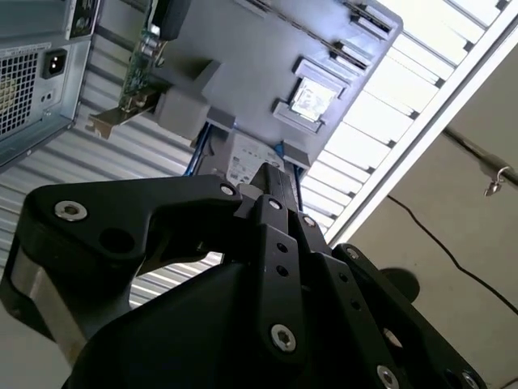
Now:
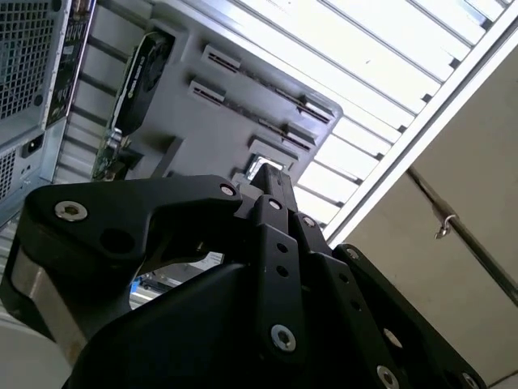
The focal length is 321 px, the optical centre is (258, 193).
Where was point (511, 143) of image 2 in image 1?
out of view
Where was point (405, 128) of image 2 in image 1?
[473, 45]
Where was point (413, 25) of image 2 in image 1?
out of view
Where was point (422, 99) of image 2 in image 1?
[497, 6]
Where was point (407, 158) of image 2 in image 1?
[471, 84]
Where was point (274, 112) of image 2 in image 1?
[325, 26]
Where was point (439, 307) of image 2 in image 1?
[462, 296]
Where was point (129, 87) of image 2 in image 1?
out of view
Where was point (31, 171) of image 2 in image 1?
[52, 103]
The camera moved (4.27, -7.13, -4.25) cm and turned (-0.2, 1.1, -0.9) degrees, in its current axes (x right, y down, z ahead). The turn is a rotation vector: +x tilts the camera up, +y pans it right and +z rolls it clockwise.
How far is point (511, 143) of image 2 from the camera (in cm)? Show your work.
Match in image 1: out of view, so can't triangulate
Depth ~ 123.7 cm
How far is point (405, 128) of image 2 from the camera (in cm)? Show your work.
Match in image 1: (473, 45)
Lens distortion: small
Without the rotation = (473, 45) rotated by (0.2, -1.1, 0.9) degrees = (467, 49)
Shift in y = 49 - 128 = -79 px
Pixels from centre = 49 - 193 = -144 px
Depth = (focal length * move down - pixels from centre * move ahead) / shift = (321 * (-7.13) - (-144) * (-4.25)) / (-79) = (-2288.73 - 612) / (-79) = -2900.73 / (-79) = 36.7 cm
